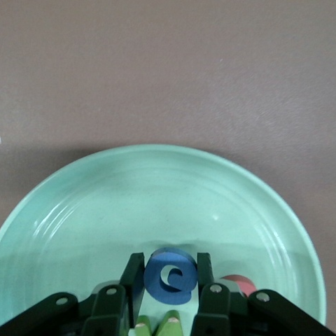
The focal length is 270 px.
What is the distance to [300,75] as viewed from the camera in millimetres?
161

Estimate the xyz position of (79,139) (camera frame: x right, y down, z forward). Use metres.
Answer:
(-0.056, -0.018, 0.174)

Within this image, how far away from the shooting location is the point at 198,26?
0.163 meters

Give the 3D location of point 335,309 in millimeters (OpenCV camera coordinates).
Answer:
(113, 96, 173)

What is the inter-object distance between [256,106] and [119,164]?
9.1 cm

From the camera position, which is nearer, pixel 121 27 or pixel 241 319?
pixel 241 319

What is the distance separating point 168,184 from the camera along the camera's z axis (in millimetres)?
166

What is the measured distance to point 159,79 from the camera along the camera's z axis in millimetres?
167

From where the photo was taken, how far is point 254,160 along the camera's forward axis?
0.550 ft

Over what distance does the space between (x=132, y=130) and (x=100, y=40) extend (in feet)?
0.190

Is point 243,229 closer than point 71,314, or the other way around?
point 71,314

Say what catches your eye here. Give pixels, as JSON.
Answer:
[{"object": "red letter", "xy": [240, 284]}, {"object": "green letter", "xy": [172, 326]}]

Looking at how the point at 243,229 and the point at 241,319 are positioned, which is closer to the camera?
the point at 241,319

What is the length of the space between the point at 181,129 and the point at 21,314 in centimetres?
12.0

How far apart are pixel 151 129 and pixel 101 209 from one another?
5.9 centimetres

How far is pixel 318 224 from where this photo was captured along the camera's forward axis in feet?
0.552

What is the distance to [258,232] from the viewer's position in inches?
6.46

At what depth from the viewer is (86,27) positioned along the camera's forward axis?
168 mm
